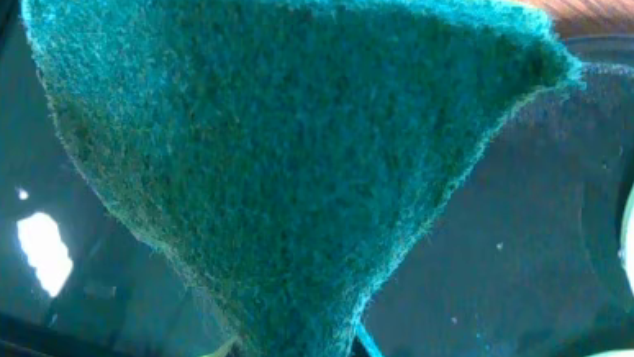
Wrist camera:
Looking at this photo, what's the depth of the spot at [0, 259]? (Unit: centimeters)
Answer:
26.5 centimeters.
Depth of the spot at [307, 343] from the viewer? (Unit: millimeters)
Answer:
Depth: 71 millimeters.
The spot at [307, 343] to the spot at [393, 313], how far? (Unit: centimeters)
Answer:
It comes to 26.5 centimeters.
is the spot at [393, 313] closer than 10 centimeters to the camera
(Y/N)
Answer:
N
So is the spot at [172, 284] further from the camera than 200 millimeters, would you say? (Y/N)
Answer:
Y
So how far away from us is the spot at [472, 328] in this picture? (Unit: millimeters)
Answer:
Maybe 343 millimeters.
